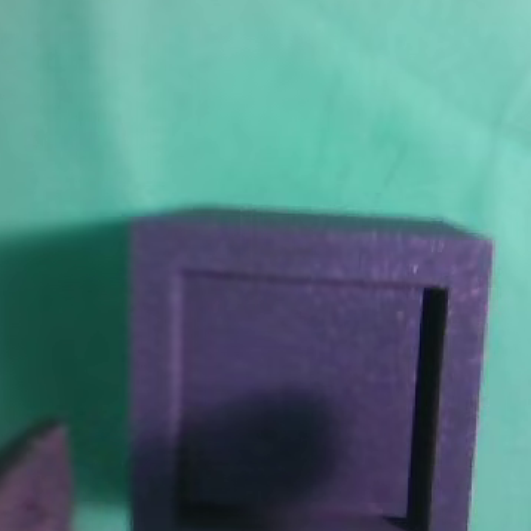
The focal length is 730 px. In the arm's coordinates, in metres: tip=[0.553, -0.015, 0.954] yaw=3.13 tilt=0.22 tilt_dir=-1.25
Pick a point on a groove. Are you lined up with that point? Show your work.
Groove: at (152, 393)
Where the gripper would land: (320, 317)
Offset right in the image ~ -0.041 m
Offset up in the image ~ -0.018 m
Image right, in the arm's axes = (cos(yaw), sin(yaw)) = (cos(3.13), sin(3.13)) = (-1.000, 0.012)
Image up, in the arm's axes = (-sin(yaw), cos(yaw)) = (-0.012, -1.000)
Move = offset right * image right + offset up * image up = -0.041 * (-1.000, 0.012) + (-0.018) * (-0.012, -1.000) = (0.041, 0.018) m
Goal = tip + move = (0.553, -0.015) + (0.041, 0.018) = (0.594, 0.003) m
Length of the move = sqrt(0.041**2 + 0.018**2) = 0.045 m
Lined up (within 0.02 m)? 0.045 >= 0.02, so no
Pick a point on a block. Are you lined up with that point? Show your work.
Block: at (294, 399)
Where the gripper would land: (320, 317)
Offset right in the image ~ -0.006 m
Offset up in the image ~ -0.020 m
Image right, in the arm's axes = (cos(yaw), sin(yaw)) = (cos(3.13), sin(3.13)) = (-1.000, 0.012)
Image up, in the arm's axes = (-sin(yaw), cos(yaw)) = (-0.012, -1.000)
Move = offset right * image right + offset up * image up = -0.006 * (-1.000, 0.012) + (-0.020) * (-0.012, -1.000) = (0.006, 0.020) m
Goal = tip + move = (0.553, -0.015) + (0.006, 0.020) = (0.559, 0.005) m
Length of the move = sqrt(0.006**2 + 0.020**2) = 0.021 m
Lined up (within 0.02 m)? 0.021 >= 0.02, so no
